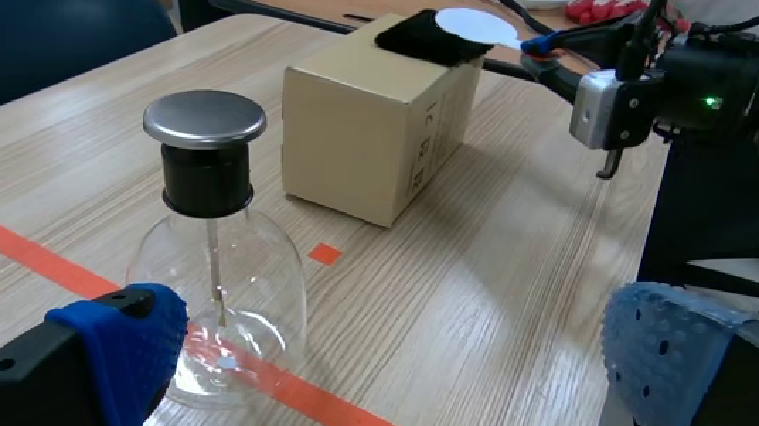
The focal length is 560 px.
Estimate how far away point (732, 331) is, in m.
0.078
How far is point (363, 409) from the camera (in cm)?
30.8
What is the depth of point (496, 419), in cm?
30.7
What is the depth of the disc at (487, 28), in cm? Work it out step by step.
Physical size ≈ 6.8 cm
Edge pixels: (434, 17), (517, 35)
Apparent size = √((517 - 434)² + (35 - 17)²) = 85 px
Distance = focal length · physical size / apparent size = 560 · 6.8 / 85 = 44.8 cm
